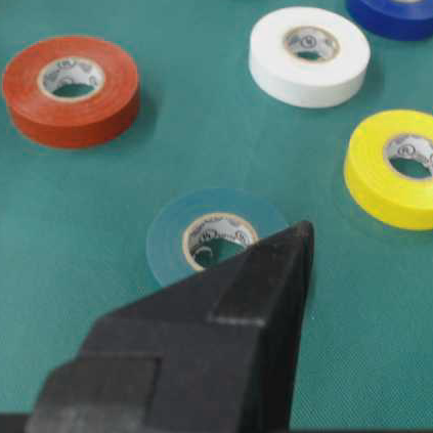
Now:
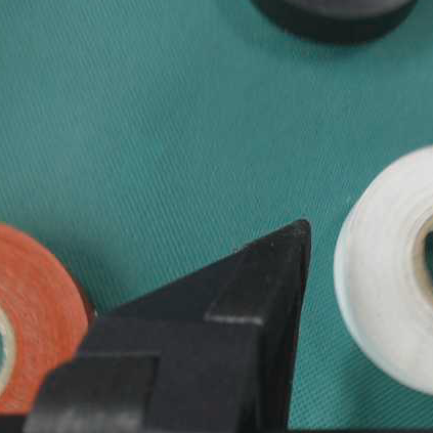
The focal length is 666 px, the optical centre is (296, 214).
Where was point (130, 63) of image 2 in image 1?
[141, 3]
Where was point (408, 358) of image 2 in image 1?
[285, 73]
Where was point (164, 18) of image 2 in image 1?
out of view
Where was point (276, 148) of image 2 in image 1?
[216, 28]
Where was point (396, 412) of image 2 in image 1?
[287, 112]
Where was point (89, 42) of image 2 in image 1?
out of view
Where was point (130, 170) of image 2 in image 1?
[146, 37]
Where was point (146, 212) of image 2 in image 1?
[155, 51]
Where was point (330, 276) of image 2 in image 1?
[248, 68]
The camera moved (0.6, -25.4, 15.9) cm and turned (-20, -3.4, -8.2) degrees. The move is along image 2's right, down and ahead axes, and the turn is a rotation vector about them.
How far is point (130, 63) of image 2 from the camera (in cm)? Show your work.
Match in image 1: (141, 3)
Lens distortion: small
Corrected for the turn = (141, 3) rotated by (20, 3.4, 8.2) degrees = (211, -316)
Parallax in y = -316 - 63 = -379 px
Pixels from centre = -316 - 214 = -530 px
Depth = (focal length * move down - pixels from centre * move ahead) / parallax = (666 * (-25.4) - (-530) * 15.9) / (-379) = (-16916.4 - (-8427)) / (-379) = -8489.4 / (-379) = 22.4 cm
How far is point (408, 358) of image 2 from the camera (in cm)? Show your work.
Match in image 1: (285, 73)
Lens distortion: small
Corrected for the turn = (285, 73) rotated by (20, 3.4, 8.2) degrees = (368, -198)
Parallax in y = -198 - 358 = -556 px
Pixels from centre = -198 - 214 = -412 px
Depth = (focal length * move down - pixels from centre * move ahead) / parallax = (666 * (-25.4) - (-412) * 15.9) / (-556) = (-16916.4 - (-6550.8)) / (-556) = -10365.6 / (-556) = 18.6 cm
